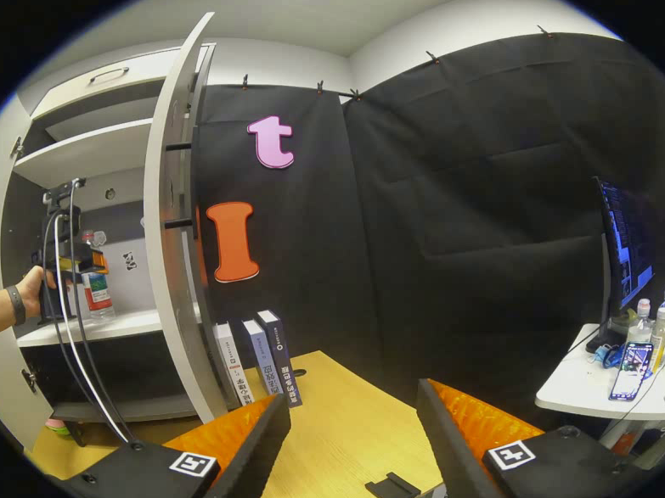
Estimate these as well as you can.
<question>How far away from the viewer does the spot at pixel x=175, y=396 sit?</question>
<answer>478 millimetres</answer>
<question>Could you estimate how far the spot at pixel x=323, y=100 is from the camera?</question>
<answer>1209 millimetres</answer>
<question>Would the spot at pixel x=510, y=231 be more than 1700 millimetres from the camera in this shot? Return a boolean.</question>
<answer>false</answer>
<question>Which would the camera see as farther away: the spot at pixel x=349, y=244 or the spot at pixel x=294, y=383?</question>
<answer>the spot at pixel x=349, y=244</answer>
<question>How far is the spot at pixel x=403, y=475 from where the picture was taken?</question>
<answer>318 millimetres</answer>
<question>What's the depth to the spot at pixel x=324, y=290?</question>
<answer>1084 millimetres</answer>
